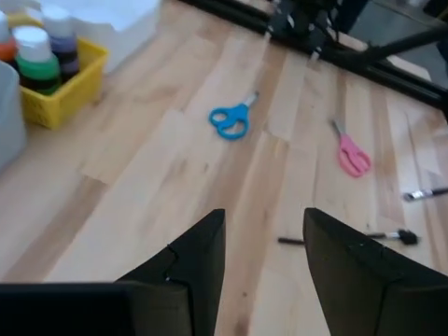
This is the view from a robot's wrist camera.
Operator: With the photo rotated by two full turns, is the pink scissors to the left or right of the cap located at [31, 37]?
A. left
B. right
Robot: B
Operator: If a cord tied at the lens exactly reached the cap located at [31, 37], would it be too short for the pink scissors?
A. no
B. yes
Robot: B
Operator: Looking at a see-through print of this image from behind, is the cap located at [31, 37] to the left or right of the pink scissors?
A. right
B. left
Robot: A
Operator: If the pink scissors were picked up and set down right beside the cap located at [31, 37], would it have moved mostly away from the camera or toward the camera?
A. toward the camera
B. away from the camera
Robot: A
Operator: With a gradient filter shading the lower part of the frame, which of the pink scissors or the cap located at [31, 37] receives heavier shading?
A. the pink scissors
B. the cap
Robot: A
